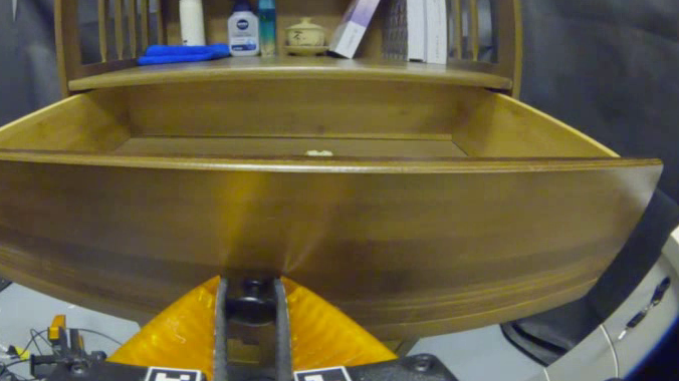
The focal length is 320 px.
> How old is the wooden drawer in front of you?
I can't tell its age from the photo.
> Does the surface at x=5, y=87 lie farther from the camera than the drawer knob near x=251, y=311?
yep
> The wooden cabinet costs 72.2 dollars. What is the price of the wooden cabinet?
72.2 dollars
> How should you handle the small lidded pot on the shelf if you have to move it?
Gently, keeping it upright
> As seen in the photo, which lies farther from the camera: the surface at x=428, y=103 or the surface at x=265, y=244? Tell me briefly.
Farther: the surface at x=428, y=103
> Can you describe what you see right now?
My gripper with orange fingers is at the front of an open wooden drawer, below a shelf holding bottles, a small lidded pot, boxes and a blue cloth.
